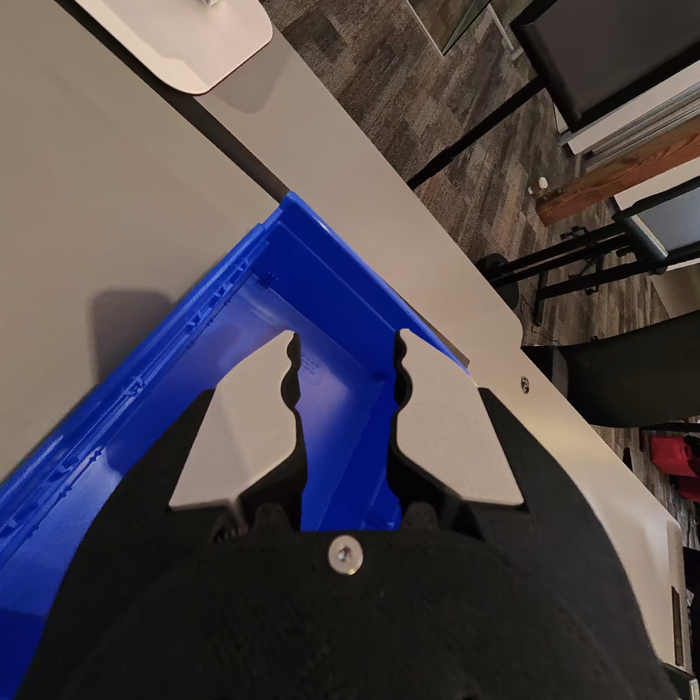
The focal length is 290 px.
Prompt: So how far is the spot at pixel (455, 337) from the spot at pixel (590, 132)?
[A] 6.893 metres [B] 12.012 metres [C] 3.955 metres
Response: C

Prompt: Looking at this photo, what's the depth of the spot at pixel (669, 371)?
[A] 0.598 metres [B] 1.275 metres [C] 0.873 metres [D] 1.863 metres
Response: C

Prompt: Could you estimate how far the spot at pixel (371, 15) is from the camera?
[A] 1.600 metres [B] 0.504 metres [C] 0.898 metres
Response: A

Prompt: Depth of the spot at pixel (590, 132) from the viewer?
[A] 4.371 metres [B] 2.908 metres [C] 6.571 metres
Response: B

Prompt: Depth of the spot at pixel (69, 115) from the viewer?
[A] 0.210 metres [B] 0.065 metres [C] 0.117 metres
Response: A

